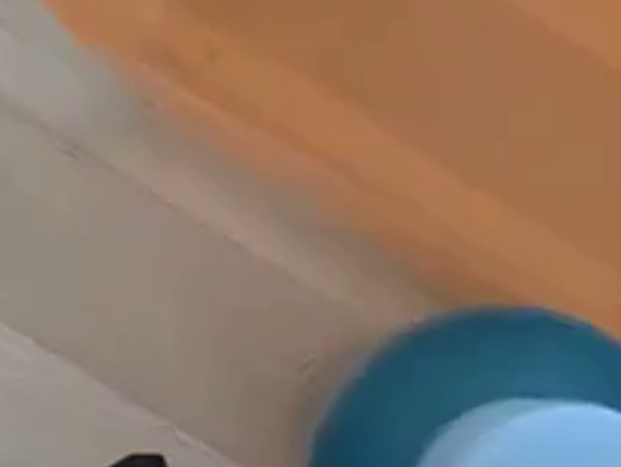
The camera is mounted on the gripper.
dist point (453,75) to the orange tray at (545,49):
26 mm
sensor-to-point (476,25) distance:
262 mm
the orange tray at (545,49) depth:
262 mm
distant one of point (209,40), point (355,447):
Point (209,40)
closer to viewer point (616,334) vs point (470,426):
Point (470,426)
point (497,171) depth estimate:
257 mm
